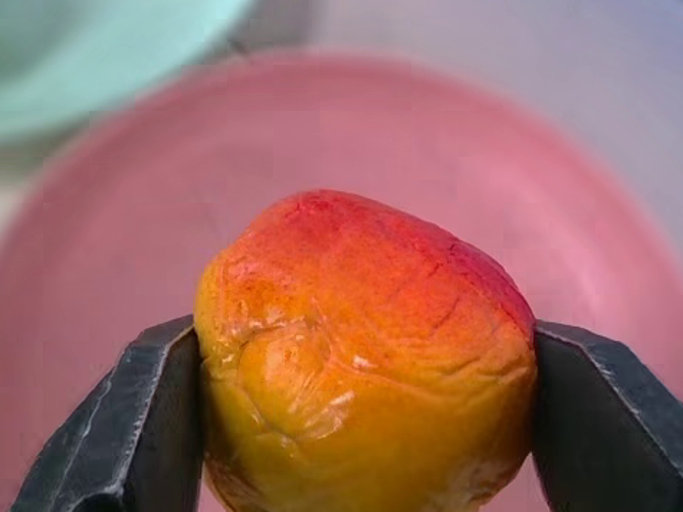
Q: what's the real distance pixel (x=102, y=286) to pixel (x=242, y=504)
Give it in millimeters.
A: around 92 mm
Q: Can you tell me whether pixel (x=187, y=150) or pixel (x=565, y=88) is closer to the camera?
A: pixel (x=187, y=150)
Q: From where this photo was taken, how far away is pixel (x=102, y=286) in millimeters?
A: around 155 mm
Q: Does pixel (x=242, y=504) or pixel (x=512, y=122) sit farther from the camera?
A: pixel (x=512, y=122)
Q: Estimate how far from the lens pixel (x=351, y=35) is. Give it in millimeters.
A: around 230 mm
Q: Estimate how far from the lens pixel (x=94, y=413) is. Give it in millimeters.
A: around 67 mm
Q: Measure pixel (x=351, y=35) to pixel (x=512, y=122), straight line. Give it in millimeters.
A: around 75 mm
Q: How far is it from pixel (x=94, y=413) over to pixel (x=187, y=150) in millimeters?
A: around 123 mm
